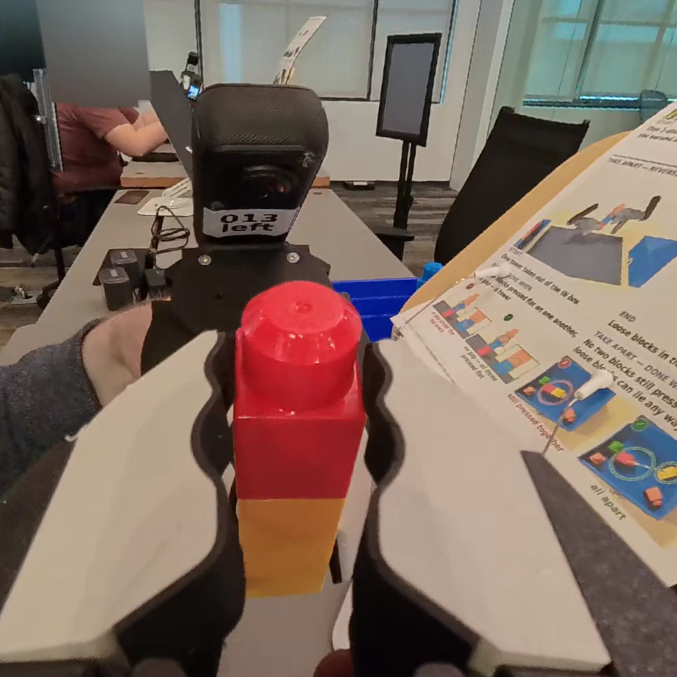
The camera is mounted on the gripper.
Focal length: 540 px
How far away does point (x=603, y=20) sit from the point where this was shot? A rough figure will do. Roughly 17 feet
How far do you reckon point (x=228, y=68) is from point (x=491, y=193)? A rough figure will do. Roughly 14 feet
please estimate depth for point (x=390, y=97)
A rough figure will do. Roughly 7 feet
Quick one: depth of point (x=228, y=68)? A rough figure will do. Roughly 16 feet
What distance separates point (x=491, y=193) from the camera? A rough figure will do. Roughly 5 feet
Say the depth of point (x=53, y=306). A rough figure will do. Roughly 3 feet
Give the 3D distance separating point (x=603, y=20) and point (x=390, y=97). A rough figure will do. Roughly 14 feet
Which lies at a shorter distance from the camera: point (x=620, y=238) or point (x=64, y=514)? Point (x=64, y=514)
